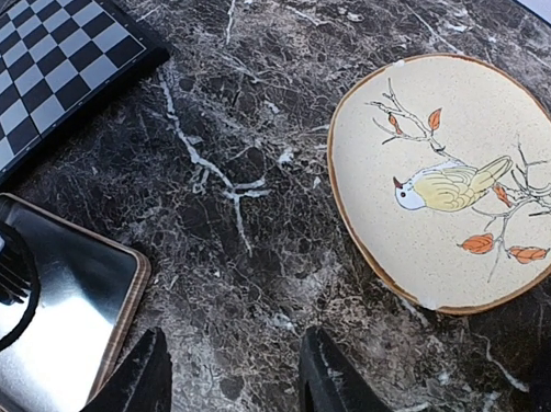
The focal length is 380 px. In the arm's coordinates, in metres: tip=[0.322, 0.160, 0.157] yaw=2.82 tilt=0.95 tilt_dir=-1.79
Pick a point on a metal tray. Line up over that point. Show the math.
Metal tray: pixel (59, 364)
Spot straight below the gripper: (269, 341)
Gap right in the image ~ -0.155 m
Gap up in the image ~ -0.027 m
Image right, in the arm's axes = (cos(yaw), sin(yaw)) = (cos(2.82), sin(2.82)) = (-0.949, 0.316)
Image up, in the arm's axes = (-sin(yaw), cos(yaw)) = (-0.316, -0.949)
Move = gap right * image right + gap up * image up = -0.155 * (-0.949, 0.316) + (-0.027) * (-0.316, -0.949) = (0.156, -0.023) m
New position = tip + move = (0.322, 0.160) + (0.156, -0.023) = (0.478, 0.137) m
Length of the move = sqrt(0.156**2 + (-0.023)**2) = 0.158 m
Lined up already (within 0.02 m)? 0.158 >= 0.02, so no
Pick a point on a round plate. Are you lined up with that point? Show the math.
Round plate: pixel (452, 170)
Spot straight below the gripper: (269, 341)
Gap right in the image ~ 0.139 m
Gap up in the image ~ 0.104 m
Image right, in the arm's axes = (cos(yaw), sin(yaw)) = (cos(2.82), sin(2.82)) = (-0.949, 0.316)
Image up, in the arm's axes = (-sin(yaw), cos(yaw)) = (-0.316, -0.949)
Move = gap right * image right + gap up * image up = 0.139 * (-0.949, 0.316) + 0.104 * (-0.316, -0.949) = (-0.165, -0.055) m
New position = tip + move = (0.322, 0.160) + (-0.165, -0.055) = (0.157, 0.105) m
Length of the move = sqrt((-0.165)**2 + (-0.055)**2) = 0.174 m
Lined up (within 0.02 m)? 0.174 >= 0.02, so no
